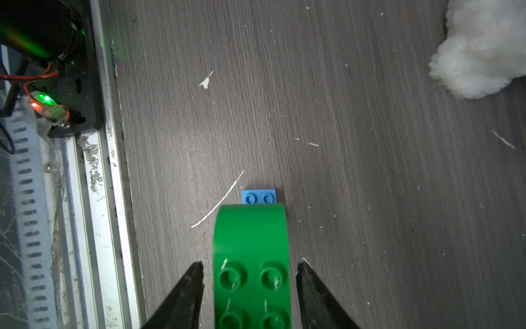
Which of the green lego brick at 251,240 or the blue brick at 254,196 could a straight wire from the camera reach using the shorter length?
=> the green lego brick
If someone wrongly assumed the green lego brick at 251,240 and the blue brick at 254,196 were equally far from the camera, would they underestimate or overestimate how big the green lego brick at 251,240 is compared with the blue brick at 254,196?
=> overestimate
